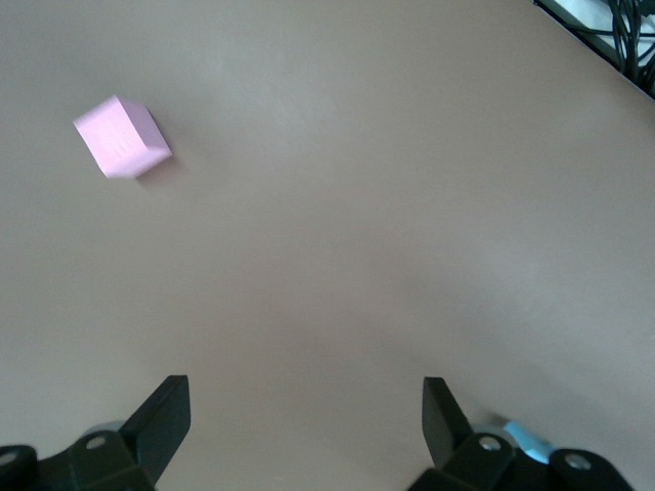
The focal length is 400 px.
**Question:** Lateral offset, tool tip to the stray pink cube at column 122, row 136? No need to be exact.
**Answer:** Left by 0.22 meters

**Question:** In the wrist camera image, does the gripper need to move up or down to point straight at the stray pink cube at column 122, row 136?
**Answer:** Up

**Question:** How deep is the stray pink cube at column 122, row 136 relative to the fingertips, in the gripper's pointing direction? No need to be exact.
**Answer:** Approximately 0.29 meters

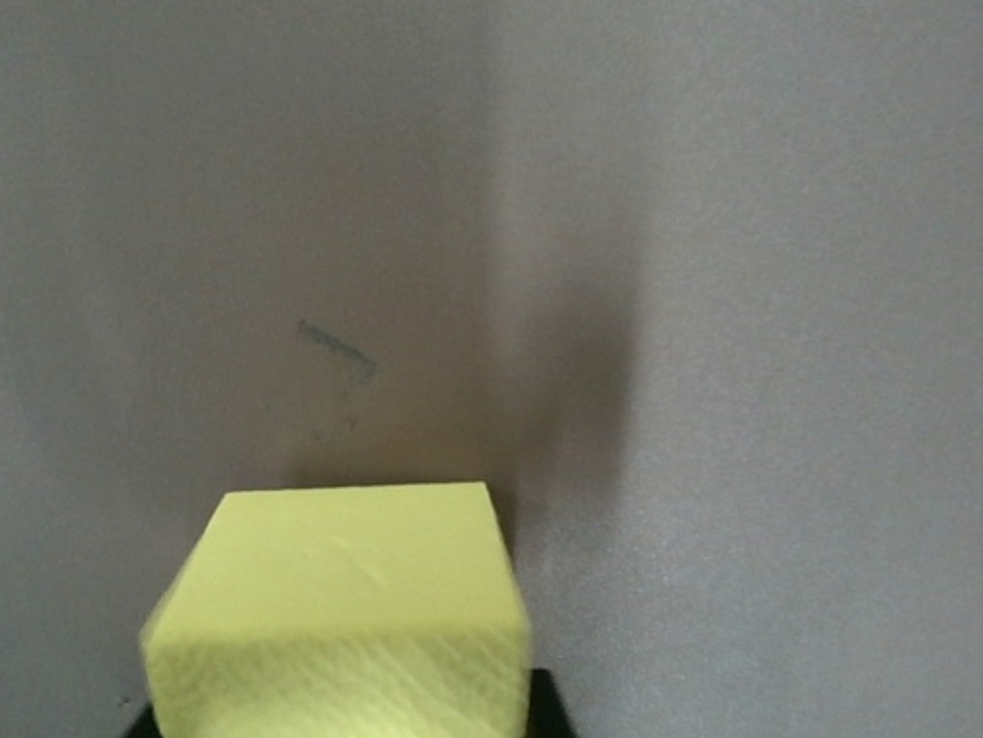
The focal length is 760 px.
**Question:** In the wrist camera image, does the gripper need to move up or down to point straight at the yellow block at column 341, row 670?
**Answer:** Up

